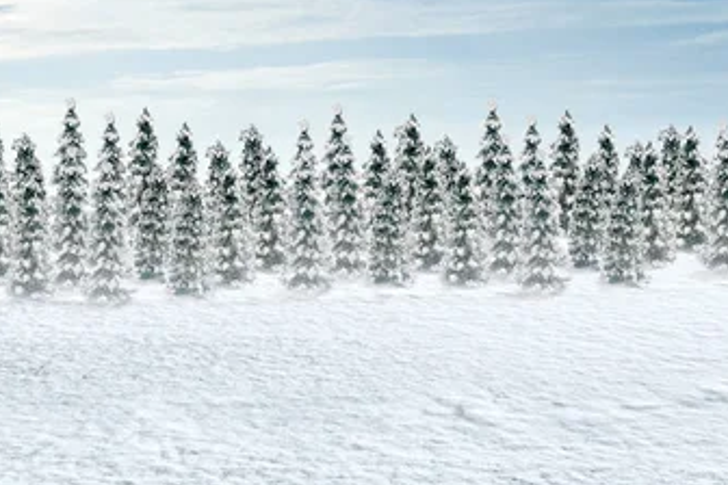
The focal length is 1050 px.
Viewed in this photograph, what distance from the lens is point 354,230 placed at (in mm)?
55889

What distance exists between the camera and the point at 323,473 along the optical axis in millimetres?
25990

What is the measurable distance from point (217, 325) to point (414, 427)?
50.8 ft

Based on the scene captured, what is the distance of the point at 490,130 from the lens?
57.1m

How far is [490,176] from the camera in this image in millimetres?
56942

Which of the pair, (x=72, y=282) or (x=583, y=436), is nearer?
(x=583, y=436)

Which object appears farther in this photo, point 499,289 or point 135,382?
point 499,289

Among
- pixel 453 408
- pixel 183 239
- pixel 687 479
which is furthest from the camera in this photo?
pixel 183 239

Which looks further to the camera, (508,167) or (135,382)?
(508,167)

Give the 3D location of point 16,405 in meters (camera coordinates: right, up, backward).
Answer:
(-10.47, -4.95, -31.00)

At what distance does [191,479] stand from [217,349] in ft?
44.1

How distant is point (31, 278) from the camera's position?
49.5 metres

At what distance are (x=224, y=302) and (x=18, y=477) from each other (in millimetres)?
24062

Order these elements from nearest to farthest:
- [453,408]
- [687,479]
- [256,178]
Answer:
[687,479] < [453,408] < [256,178]

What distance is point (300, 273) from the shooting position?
52.7 m

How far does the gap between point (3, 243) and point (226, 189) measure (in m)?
11.8

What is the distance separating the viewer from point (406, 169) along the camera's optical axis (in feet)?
198

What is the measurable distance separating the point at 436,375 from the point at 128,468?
12343mm

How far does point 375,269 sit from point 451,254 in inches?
167

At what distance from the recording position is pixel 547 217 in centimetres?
5321

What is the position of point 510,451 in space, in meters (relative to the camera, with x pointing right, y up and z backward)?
(3.73, -5.38, -27.84)

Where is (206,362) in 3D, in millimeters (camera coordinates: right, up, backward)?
(-5491, -4206, -36462)

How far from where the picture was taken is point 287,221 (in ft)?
193
